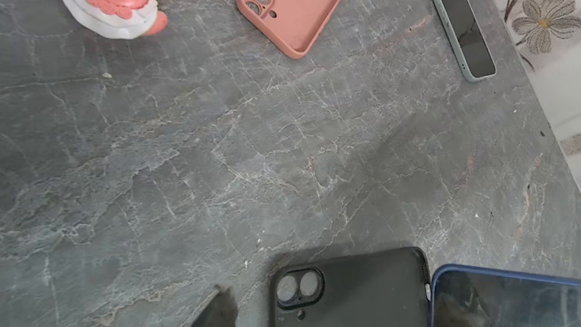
### To avoid the black phone case seen at <365, 324>, does the gripper go right or left?
Options: right | left
left

### For the gripper to reach the black phone case seen at <365, 324>, is the correct image-space direction down or up?
Options: up | down
down

### Can you tell me whether moving the gripper 200 millimeters forward would bring its fingertips beyond the black phone case seen at <365, 324>?
Options: Yes | No
Yes

